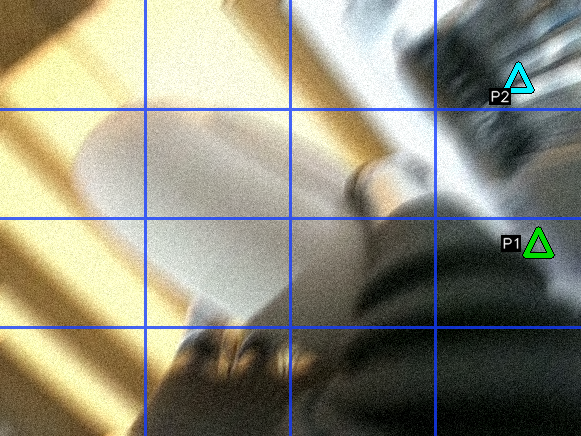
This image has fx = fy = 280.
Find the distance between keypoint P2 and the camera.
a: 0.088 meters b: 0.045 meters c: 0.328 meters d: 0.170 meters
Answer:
c
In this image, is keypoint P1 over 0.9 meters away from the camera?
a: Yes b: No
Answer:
b
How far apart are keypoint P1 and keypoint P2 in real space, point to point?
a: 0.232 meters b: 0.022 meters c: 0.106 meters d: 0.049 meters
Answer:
a
